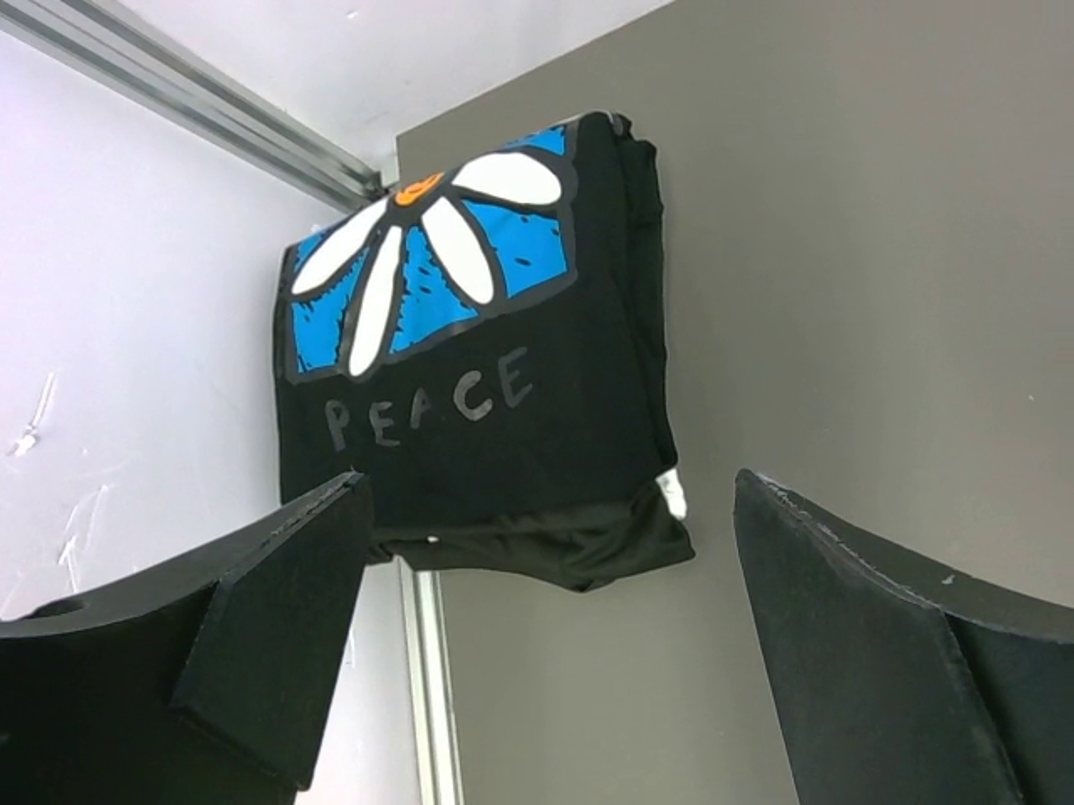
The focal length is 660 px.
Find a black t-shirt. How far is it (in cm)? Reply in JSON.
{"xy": [472, 356], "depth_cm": 33.4}
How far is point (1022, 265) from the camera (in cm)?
28.9
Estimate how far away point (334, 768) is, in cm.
39.1
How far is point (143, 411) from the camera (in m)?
0.34
